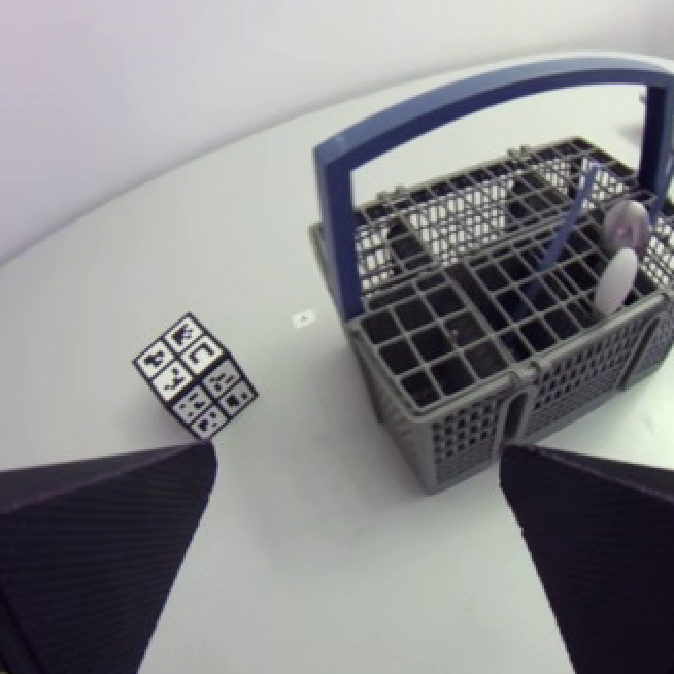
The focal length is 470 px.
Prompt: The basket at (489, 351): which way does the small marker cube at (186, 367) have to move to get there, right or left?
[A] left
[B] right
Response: B

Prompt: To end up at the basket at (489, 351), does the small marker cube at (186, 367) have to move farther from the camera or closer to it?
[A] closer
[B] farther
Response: A

